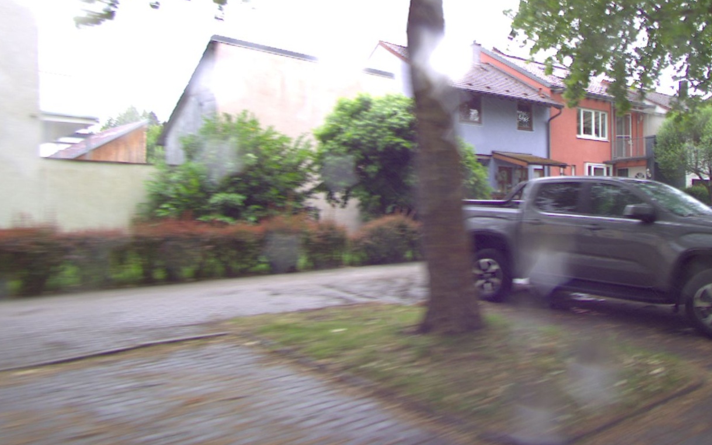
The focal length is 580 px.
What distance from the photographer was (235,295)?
346 inches

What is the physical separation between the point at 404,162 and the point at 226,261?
6.83 metres

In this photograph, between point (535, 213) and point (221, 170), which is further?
point (221, 170)

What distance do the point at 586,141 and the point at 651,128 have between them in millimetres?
5997

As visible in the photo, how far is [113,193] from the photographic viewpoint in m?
16.1

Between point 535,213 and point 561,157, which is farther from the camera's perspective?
point 561,157

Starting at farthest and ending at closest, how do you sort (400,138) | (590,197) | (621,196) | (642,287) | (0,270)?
(400,138) > (0,270) > (621,196) > (590,197) > (642,287)

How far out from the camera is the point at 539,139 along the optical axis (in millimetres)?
25895

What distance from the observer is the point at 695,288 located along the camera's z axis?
6118 millimetres

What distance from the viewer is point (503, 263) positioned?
328 inches

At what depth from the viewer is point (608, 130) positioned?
1135 inches

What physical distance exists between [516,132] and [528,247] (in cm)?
1817

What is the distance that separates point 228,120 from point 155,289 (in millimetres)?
9504

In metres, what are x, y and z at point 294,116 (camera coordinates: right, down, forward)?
(-2.03, -3.40, 19.50)

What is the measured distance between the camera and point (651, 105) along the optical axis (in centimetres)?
3073

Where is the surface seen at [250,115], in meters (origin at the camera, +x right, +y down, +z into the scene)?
(-3.25, -3.22, 18.53)

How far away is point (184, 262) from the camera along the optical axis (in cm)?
1079

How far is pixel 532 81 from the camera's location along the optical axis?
27.2 meters

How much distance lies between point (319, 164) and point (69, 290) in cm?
859

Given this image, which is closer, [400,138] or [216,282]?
[216,282]

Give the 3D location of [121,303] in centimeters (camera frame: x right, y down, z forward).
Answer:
(-315, 105, 831)

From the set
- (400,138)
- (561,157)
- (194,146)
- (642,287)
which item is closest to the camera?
(642,287)

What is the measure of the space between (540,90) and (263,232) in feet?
62.6
